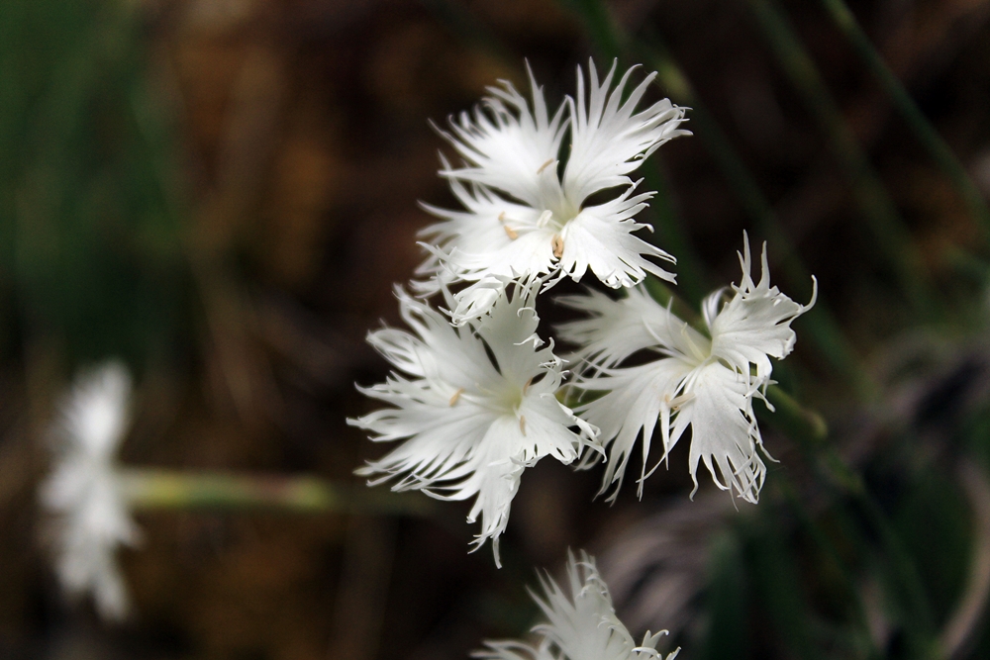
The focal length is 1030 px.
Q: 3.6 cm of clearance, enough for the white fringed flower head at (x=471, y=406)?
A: Yes
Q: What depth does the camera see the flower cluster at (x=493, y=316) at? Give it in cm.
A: 10.5
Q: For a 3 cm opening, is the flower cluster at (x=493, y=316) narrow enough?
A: No
